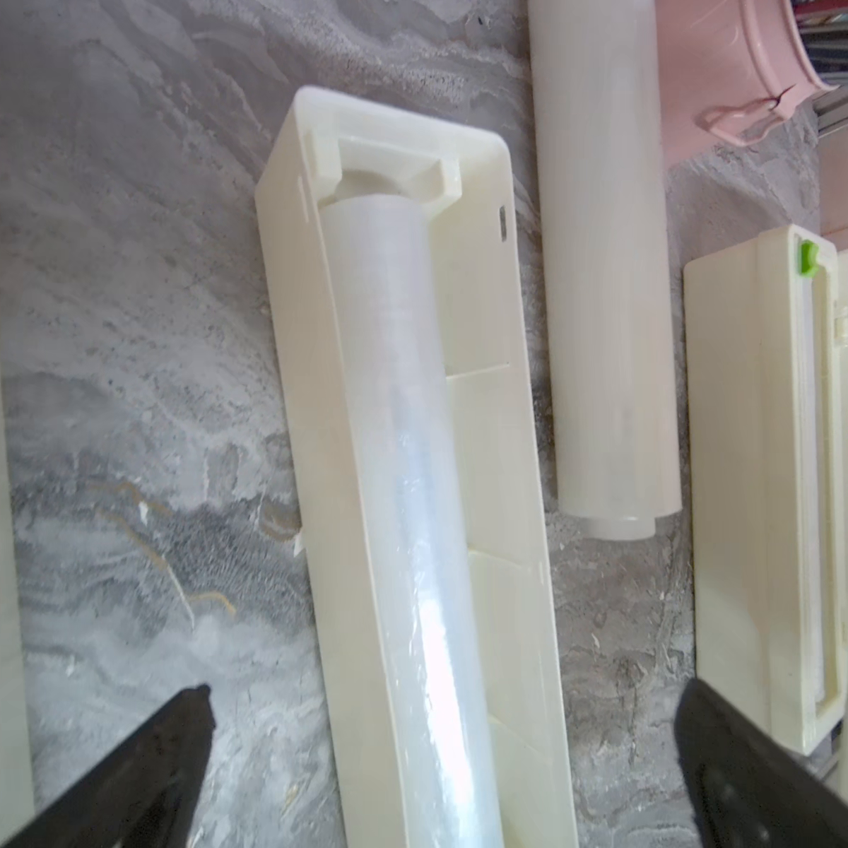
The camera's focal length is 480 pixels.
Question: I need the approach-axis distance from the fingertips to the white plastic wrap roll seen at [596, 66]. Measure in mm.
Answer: Still 237 mm.

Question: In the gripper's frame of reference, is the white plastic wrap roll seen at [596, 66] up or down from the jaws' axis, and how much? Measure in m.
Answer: The up/down offset of the white plastic wrap roll seen at [596, 66] from the tool axis, in the gripper's own frame, is 0.136 m up.

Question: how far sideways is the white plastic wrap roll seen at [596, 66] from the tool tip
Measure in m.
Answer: 0.081 m to the right to line up with the white plastic wrap roll seen at [596, 66].

